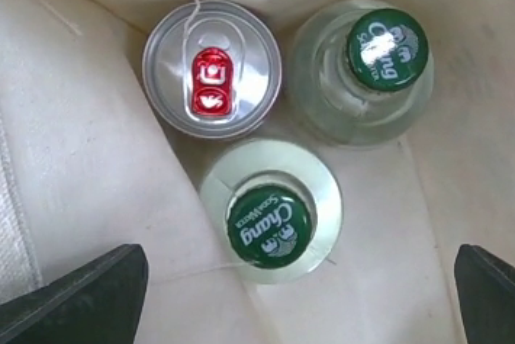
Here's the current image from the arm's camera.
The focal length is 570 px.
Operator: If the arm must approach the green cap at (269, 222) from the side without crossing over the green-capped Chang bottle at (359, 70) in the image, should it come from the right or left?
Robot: left
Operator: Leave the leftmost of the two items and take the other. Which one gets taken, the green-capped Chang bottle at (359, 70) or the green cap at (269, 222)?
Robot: the green-capped Chang bottle
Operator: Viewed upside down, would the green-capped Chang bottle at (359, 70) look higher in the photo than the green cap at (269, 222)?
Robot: no
